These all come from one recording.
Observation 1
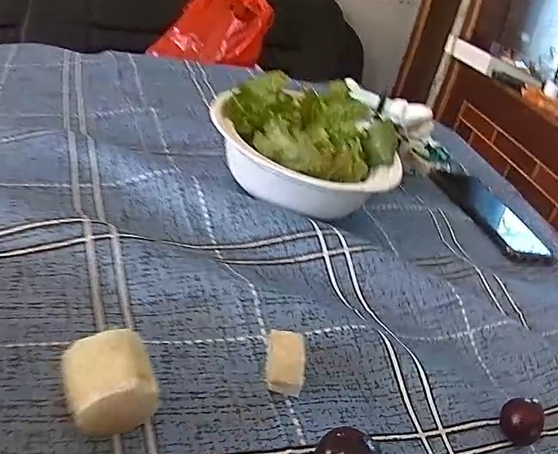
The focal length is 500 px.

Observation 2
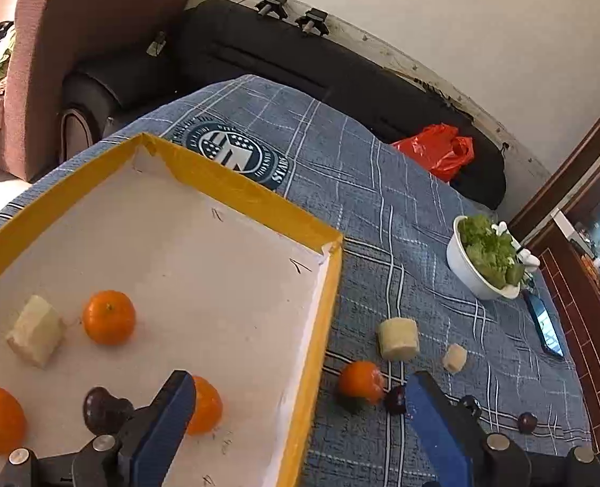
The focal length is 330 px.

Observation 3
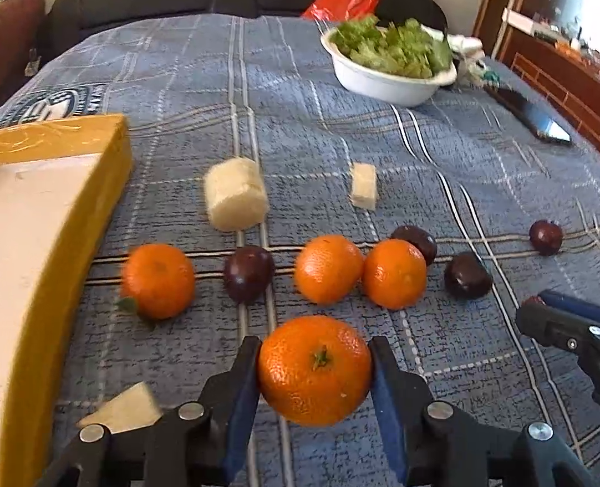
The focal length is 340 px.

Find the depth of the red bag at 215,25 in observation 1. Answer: The red bag at 215,25 in observation 1 sits about 1.065 m away.
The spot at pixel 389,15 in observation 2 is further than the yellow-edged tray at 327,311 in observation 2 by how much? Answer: 1.100 m, approximately.
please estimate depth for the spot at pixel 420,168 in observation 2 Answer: Around 0.699 m.
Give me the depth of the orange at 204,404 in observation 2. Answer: 0.158 m.
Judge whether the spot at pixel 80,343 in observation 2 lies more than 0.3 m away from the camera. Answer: nope
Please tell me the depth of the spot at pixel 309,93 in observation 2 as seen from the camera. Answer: The camera is 1.396 m from the spot at pixel 309,93 in observation 2.
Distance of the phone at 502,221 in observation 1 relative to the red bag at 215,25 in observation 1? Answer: I'd say 0.803 m.
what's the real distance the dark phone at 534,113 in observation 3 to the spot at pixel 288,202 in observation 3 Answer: Estimated: 0.420 m.
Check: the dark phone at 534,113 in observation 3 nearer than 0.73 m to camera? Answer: yep
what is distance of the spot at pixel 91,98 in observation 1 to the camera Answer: It's roughly 0.487 m from the lens.
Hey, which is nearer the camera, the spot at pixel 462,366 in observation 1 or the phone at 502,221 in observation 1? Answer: The spot at pixel 462,366 in observation 1 is closest.
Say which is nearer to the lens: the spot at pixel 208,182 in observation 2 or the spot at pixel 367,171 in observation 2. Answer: The spot at pixel 208,182 in observation 2, it seems.
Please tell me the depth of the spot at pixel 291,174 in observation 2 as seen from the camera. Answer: It's 0.409 m away.
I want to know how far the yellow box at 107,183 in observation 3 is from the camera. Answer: Its depth is about 0.184 m.
